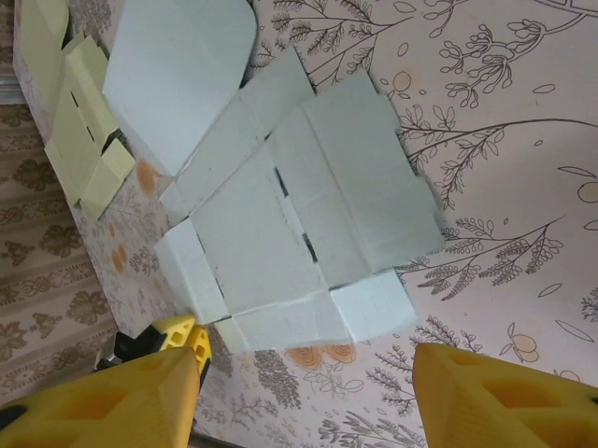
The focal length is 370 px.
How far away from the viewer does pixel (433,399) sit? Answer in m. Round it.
The depth is 0.08 m.
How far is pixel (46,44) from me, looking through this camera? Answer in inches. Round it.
18 in.
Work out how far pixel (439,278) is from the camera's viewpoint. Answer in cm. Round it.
19 cm or so.
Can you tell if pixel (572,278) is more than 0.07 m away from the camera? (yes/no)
yes
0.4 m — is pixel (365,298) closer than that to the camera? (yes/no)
yes
